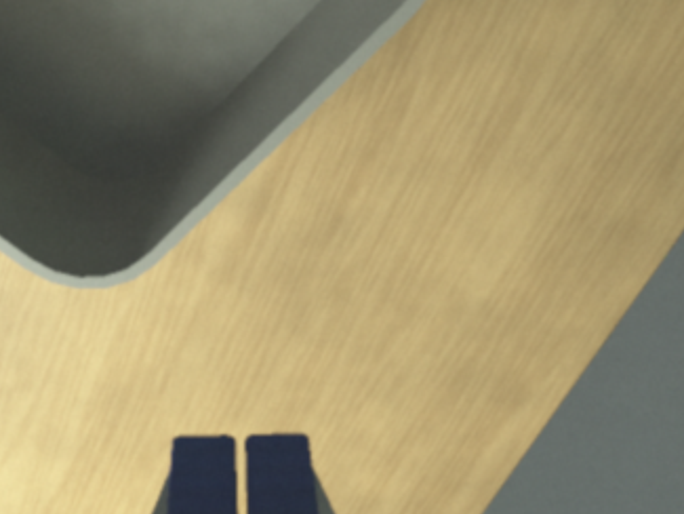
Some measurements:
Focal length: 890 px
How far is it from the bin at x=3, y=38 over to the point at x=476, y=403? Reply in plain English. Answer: Around 21.9 cm, point to point.
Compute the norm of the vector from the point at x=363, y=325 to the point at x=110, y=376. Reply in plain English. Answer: Approximately 9.7 cm.
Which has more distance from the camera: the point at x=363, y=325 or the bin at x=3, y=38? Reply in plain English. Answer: The more distant is the point at x=363, y=325.
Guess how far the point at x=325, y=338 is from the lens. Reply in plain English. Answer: The point at x=325, y=338 sits about 33.5 cm away.
